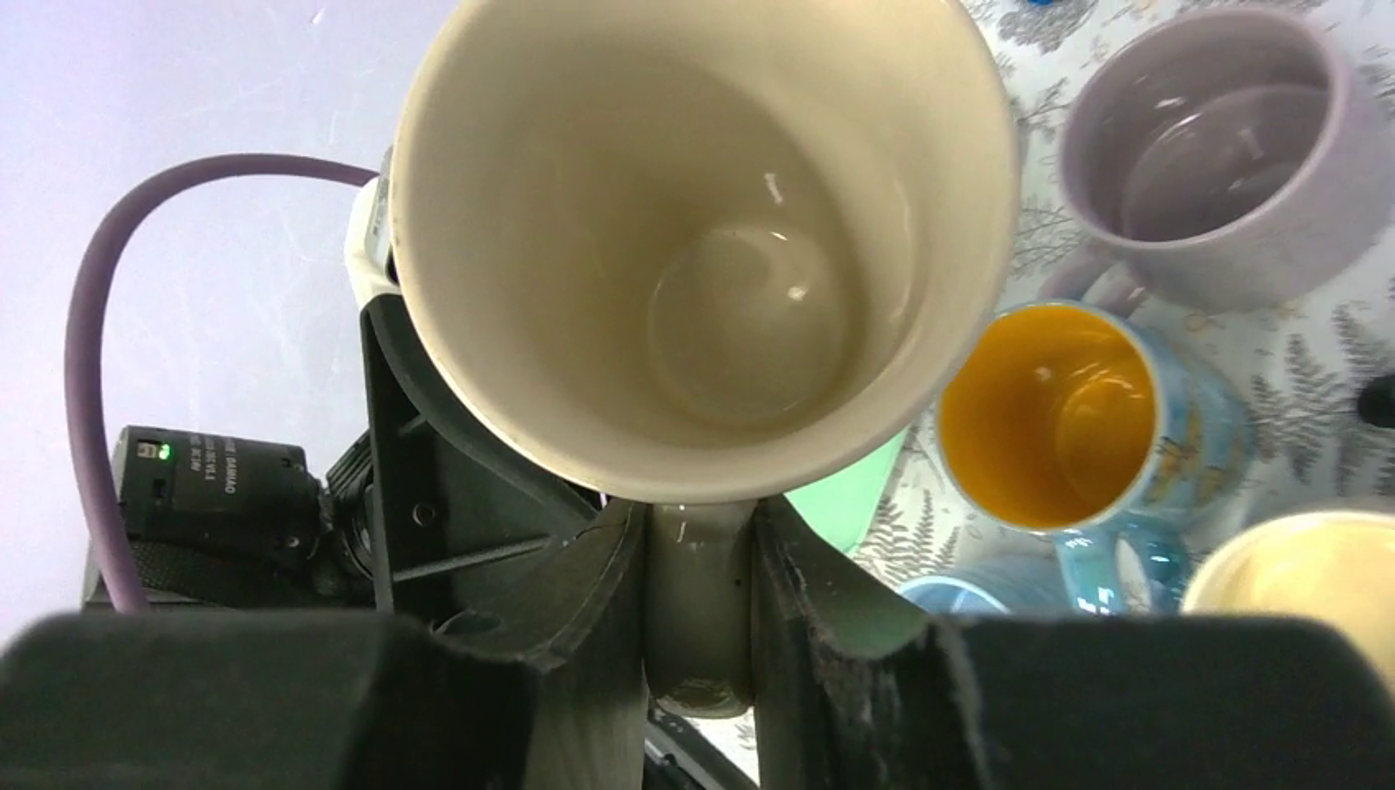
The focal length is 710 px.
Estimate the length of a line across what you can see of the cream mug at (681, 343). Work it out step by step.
True size ≈ 8.1 cm
Endpoints: (423, 343), (971, 343)
Size in pixels = 971 − 423 = 548 px
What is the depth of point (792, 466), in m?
0.10
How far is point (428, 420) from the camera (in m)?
0.19
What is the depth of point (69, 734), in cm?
3.1
